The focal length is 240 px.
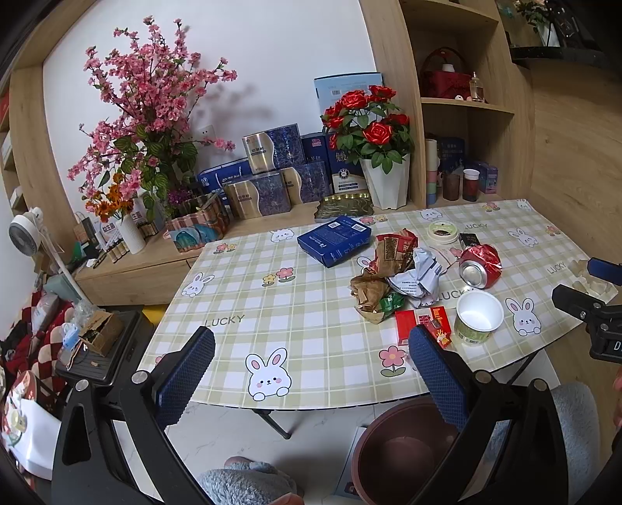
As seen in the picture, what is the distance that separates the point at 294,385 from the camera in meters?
0.330

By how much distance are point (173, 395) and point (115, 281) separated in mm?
1329

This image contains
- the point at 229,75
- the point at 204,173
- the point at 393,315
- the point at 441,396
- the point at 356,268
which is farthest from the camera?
the point at 204,173

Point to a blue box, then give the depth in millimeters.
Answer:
(334, 240), 565 millimeters

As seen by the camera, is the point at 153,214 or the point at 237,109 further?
the point at 153,214

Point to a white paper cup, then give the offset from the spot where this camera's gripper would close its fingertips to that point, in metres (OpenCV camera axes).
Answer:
[479, 317], offset (0.299, 0.068, 0.203)

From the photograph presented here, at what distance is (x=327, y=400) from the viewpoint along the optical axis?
0.300 m

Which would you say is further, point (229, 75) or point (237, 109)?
point (237, 109)

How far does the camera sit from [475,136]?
79.4 cm

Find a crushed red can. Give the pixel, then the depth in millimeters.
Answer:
(480,266), 371 millimeters

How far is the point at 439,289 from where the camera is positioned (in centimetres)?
42.5

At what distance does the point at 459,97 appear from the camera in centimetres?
62.9

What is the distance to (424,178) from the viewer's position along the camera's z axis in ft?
2.224

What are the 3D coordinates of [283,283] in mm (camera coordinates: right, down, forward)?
(-59, 57, 538)

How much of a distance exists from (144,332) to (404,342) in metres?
1.091

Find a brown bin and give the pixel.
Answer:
(404, 455)

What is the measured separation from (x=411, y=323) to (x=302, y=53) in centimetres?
105.6

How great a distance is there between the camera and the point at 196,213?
2.542 ft

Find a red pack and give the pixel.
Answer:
[406,326]

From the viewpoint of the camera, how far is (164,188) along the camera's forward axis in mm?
924

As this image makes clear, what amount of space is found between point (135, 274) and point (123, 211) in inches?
12.23

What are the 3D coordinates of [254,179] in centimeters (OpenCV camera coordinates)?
(-21.3, -30.3, 87.0)
